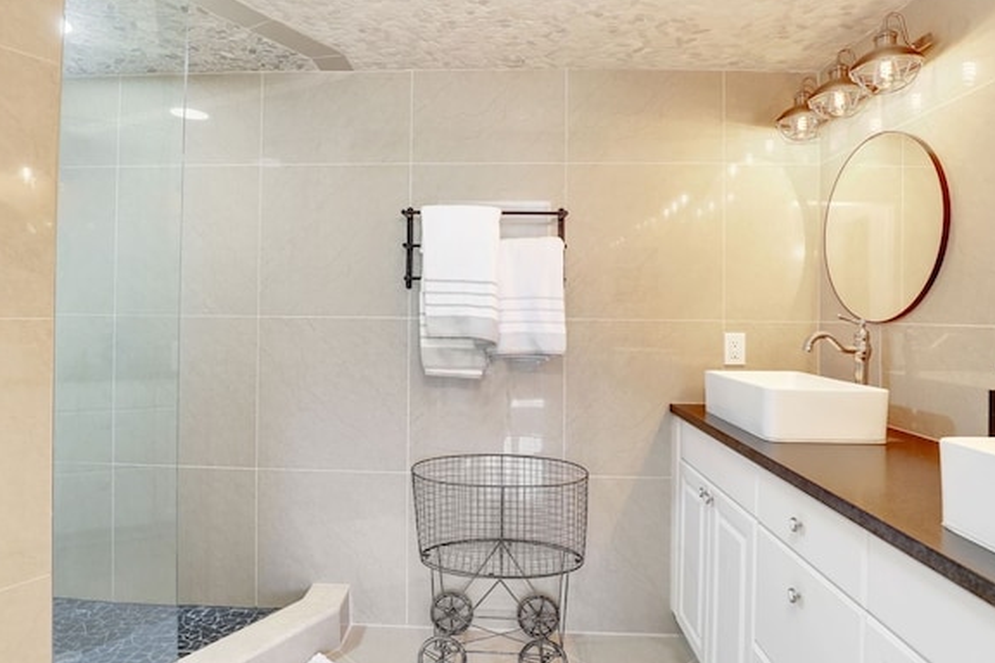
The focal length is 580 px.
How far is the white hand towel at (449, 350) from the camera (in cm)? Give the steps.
Edge pixels: (418, 318), (488, 363)
True size ~ 28.6 cm
Apparent size = sqrt((488 - 418)**2 + (363 - 318)**2) = 83 px
Distance = focal length * true size / apparent size = 580 * 28.6 / 83 = 199.9 cm
